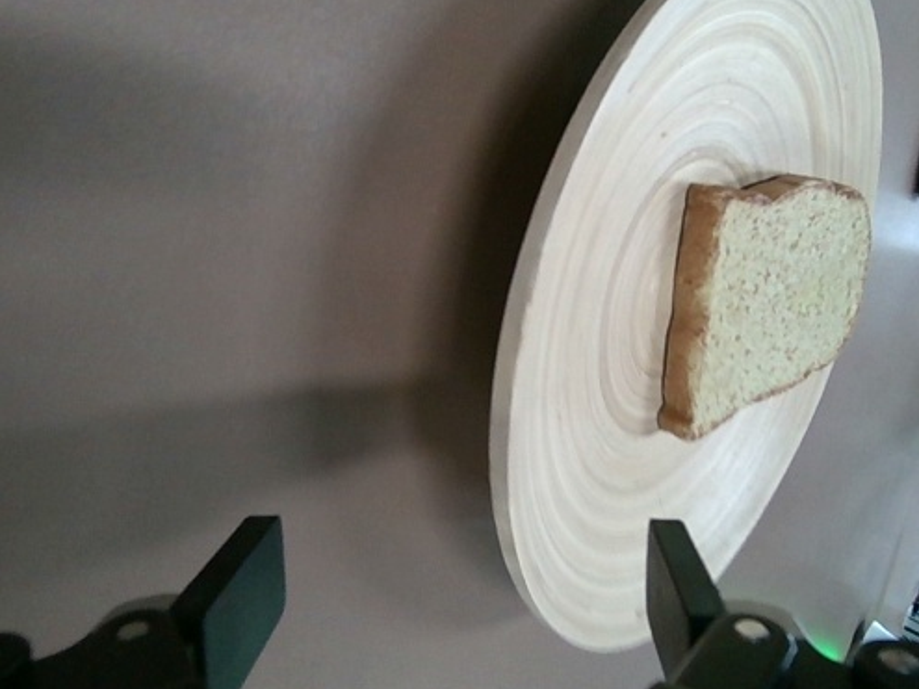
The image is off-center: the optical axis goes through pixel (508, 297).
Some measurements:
### If the gripper's fingertips are the origin and the axes are the camera's (x right, y down, z forward), what are the bread's coordinates in cm?
(13.5, -8.3, 17.6)

